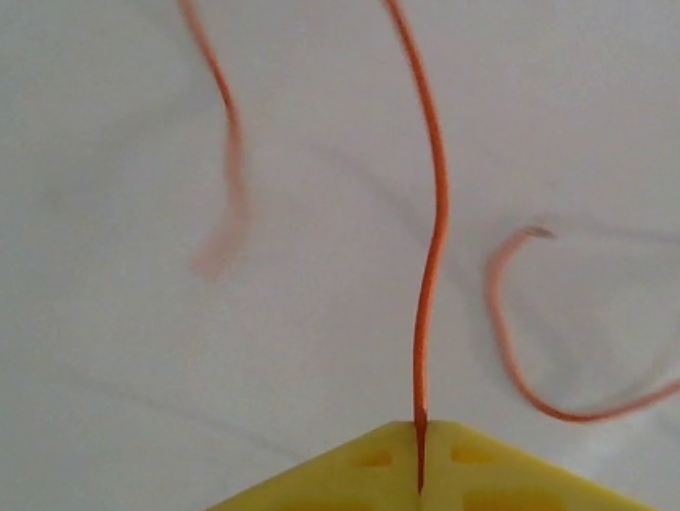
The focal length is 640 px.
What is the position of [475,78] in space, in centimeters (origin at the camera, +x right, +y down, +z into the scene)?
(3.7, -4.8, 16.8)

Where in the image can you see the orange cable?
[436, 187]

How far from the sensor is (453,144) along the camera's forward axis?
17.0cm

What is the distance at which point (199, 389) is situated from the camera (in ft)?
0.60

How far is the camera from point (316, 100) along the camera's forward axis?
174 mm

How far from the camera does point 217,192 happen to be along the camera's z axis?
179mm

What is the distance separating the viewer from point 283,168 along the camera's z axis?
0.18 m

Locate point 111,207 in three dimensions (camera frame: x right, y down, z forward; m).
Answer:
(-0.062, -0.013, 0.183)

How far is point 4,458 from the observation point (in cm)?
19.1

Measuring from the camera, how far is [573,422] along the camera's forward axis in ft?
0.56

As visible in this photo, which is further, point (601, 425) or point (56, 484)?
point (56, 484)

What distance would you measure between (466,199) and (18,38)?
131 mm

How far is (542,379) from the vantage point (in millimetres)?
170

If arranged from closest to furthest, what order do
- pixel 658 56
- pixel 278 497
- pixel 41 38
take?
pixel 278 497
pixel 658 56
pixel 41 38

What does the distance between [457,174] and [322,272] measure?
45mm

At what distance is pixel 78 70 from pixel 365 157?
83 mm

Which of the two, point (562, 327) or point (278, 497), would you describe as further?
point (562, 327)

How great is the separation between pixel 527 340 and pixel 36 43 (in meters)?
0.16
